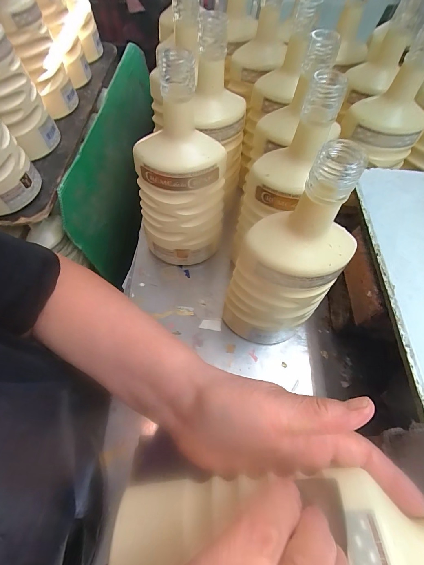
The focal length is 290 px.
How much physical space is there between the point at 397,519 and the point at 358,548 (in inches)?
1.52

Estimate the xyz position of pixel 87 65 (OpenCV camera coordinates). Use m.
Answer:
(-0.252, -0.437, 0.576)

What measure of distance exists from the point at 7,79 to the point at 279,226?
0.455 metres

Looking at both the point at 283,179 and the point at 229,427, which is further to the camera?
the point at 283,179

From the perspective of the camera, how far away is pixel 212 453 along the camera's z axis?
0.626 ft

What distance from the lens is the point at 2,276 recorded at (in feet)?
0.751

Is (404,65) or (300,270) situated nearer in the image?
(300,270)

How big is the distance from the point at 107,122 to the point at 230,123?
399 mm

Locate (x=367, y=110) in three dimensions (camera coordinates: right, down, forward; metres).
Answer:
(0.185, -0.205, 0.341)

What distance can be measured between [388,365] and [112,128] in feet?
2.203

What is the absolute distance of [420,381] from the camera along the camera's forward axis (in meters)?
0.238

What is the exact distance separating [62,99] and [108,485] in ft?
2.019

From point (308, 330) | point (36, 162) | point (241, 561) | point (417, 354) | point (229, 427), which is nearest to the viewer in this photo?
point (241, 561)

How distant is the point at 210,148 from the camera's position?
0.293 meters

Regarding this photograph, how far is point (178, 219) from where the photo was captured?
1.133ft

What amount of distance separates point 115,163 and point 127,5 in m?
0.721

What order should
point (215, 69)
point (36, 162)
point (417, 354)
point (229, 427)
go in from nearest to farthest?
point (229, 427) < point (417, 354) < point (215, 69) < point (36, 162)

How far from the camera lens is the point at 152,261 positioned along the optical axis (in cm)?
43.5

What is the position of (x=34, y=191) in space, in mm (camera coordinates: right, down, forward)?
(-280, -143, 450)

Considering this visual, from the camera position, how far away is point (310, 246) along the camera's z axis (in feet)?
0.743

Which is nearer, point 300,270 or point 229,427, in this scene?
point 229,427

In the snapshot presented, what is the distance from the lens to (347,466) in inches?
7.20

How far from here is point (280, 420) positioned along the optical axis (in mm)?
164
